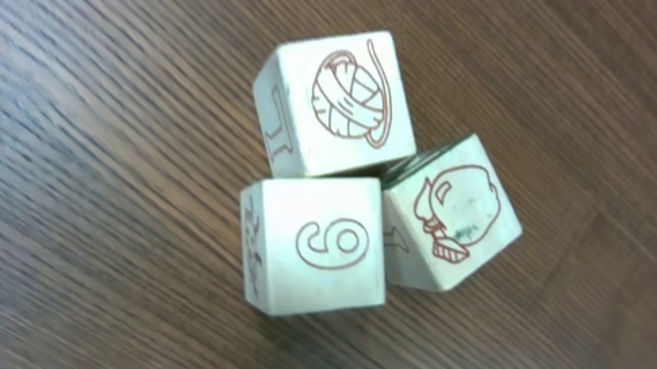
width of the pale cube @ x=331, y=106?
Options: 2.5in | 0.9in | 1.5in | 4.3in
1.5in
Report the depth value at the pale cube @ x=331, y=106.
Options: 3.9in | 12.6in | 7.0in
3.9in
